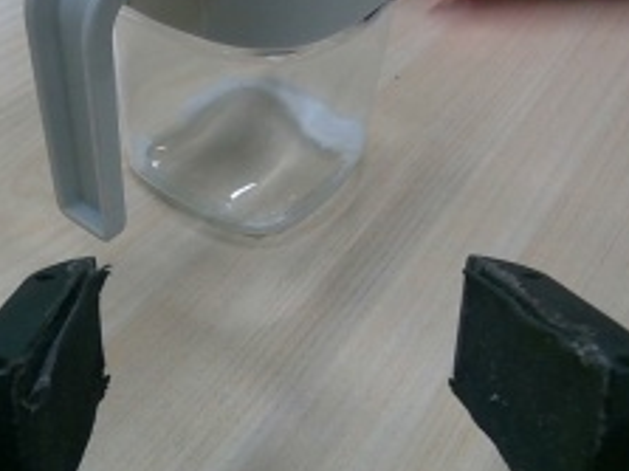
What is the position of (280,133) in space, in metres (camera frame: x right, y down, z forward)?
(-0.014, -0.038, 0.231)

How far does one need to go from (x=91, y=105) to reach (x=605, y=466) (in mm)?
116

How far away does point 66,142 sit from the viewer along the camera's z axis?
15.0cm

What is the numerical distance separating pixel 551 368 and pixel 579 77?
0.776 ft

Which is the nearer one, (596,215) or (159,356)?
(159,356)

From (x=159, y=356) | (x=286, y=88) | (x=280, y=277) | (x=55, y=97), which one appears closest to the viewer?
(x=55, y=97)

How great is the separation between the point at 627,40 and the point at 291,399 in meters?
0.253

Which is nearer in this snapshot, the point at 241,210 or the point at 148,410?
the point at 148,410

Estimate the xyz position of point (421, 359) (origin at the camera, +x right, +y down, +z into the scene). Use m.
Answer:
(0.029, 0.034, 0.172)

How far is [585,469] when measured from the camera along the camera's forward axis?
0.075 metres

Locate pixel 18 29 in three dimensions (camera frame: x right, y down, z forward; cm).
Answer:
(-13.9, -9.7, 27.4)

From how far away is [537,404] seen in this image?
0.274 ft

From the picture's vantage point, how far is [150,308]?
0.173 metres

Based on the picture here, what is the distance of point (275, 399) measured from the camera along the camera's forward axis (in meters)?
0.158

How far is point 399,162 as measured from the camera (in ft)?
0.760

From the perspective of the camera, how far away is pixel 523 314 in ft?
0.285

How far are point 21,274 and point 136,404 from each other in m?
0.060

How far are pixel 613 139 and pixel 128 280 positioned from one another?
0.632ft

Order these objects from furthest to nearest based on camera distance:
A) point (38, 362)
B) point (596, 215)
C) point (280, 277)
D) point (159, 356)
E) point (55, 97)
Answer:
point (596, 215), point (280, 277), point (159, 356), point (55, 97), point (38, 362)

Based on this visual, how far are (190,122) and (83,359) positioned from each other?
0.158 metres

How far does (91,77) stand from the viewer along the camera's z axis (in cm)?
12.8

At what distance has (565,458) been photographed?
0.257 ft

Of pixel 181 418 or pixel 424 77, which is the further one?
pixel 424 77
